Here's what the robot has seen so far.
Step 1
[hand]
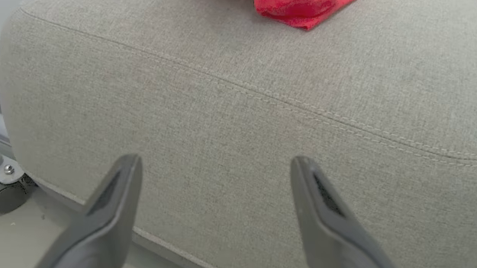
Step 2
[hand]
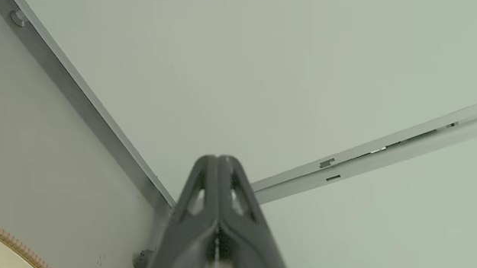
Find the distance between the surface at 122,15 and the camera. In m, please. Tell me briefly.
It's roughly 0.720 m from the lens.

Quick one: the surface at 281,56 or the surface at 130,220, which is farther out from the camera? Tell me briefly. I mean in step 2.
Probably the surface at 130,220.

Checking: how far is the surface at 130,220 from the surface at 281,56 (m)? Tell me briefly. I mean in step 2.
~0.519 m

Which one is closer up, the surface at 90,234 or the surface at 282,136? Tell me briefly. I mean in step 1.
The surface at 90,234 is in front.

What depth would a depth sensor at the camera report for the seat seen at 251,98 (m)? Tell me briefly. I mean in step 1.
Roughly 0.311 m.

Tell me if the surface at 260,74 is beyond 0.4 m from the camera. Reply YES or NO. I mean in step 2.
YES.

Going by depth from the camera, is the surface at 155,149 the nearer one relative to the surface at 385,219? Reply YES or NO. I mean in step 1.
NO.

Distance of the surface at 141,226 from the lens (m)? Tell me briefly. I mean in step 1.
It's roughly 0.416 m from the lens.

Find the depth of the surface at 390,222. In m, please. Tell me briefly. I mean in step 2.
Looks like 1.003 m.

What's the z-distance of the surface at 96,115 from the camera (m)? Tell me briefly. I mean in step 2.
About 0.923 m from the camera.

